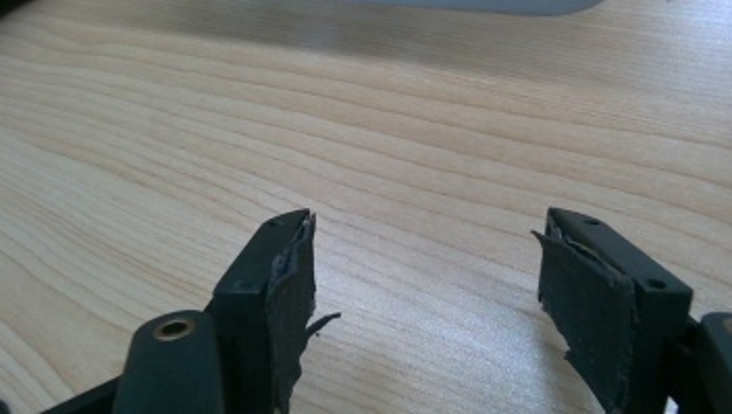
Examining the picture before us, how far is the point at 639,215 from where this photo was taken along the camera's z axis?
123 millimetres

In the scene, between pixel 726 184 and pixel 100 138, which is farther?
pixel 100 138

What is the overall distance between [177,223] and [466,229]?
10.6 cm

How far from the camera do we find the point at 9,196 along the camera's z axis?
20.9 cm

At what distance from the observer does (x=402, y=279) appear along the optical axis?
0.132 meters

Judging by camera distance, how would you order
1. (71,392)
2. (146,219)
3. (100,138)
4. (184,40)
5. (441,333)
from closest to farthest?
(441,333)
(71,392)
(146,219)
(100,138)
(184,40)

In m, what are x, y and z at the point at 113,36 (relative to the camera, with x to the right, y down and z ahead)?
(-0.149, -0.101, 0.276)

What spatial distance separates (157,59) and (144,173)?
0.085 m

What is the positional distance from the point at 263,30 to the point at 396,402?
0.194m

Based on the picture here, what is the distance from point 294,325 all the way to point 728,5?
0.621ft

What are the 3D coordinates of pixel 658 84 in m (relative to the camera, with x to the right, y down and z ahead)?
(0.098, -0.041, 0.147)

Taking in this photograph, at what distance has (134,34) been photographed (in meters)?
0.270

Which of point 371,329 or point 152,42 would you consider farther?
point 152,42

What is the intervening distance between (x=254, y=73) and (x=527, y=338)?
166 millimetres

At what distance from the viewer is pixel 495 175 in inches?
5.65

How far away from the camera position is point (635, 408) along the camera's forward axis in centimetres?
6.8

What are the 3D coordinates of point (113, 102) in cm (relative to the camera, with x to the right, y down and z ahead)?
(-12.5, -5.2, 23.2)

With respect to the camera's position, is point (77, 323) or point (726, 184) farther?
point (77, 323)

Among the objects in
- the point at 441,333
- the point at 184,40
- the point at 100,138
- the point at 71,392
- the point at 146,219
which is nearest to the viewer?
the point at 441,333

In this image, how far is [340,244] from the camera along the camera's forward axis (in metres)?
0.145

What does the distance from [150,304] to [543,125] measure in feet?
0.473

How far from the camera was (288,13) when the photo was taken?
237mm

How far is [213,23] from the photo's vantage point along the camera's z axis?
251 millimetres
